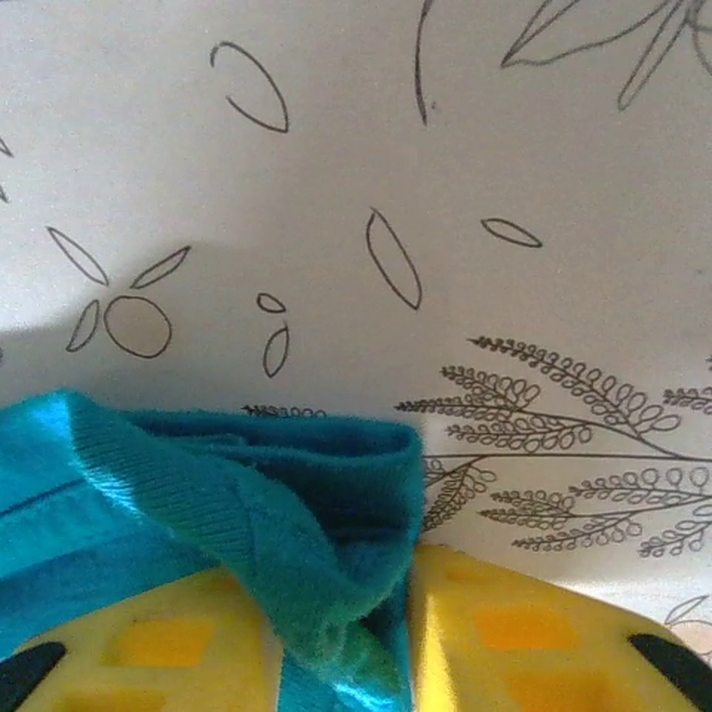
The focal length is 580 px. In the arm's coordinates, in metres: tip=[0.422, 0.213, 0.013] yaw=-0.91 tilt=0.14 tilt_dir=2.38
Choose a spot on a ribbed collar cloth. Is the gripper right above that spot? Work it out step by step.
Ribbed collar cloth: at (289, 551)
Spot straight below the gripper: (344, 576)
Offset right in the image ≈ -0.004 m
Offset up in the image ≈ 0.022 m
Image right, in the arm's axes = (cos(yaw), sin(yaw)) = (cos(-0.91), sin(-0.91)) = (0.614, -0.790)
Image up, in the arm's axes = (-sin(yaw), cos(yaw)) = (0.790, 0.614)
Move = offset right * image right + offset up * image up = -0.004 * (0.614, -0.790) + 0.022 * (0.790, 0.614) = (0.015, 0.017) m
New position = tip + move = (0.422, 0.213) + (0.015, 0.017) = (0.437, 0.230) m
Length of the move = sqrt(0.015^2 + 0.017^2) = 0.023 m
Lined up (within 0.02 m)? 0.023 >= 0.02, so no
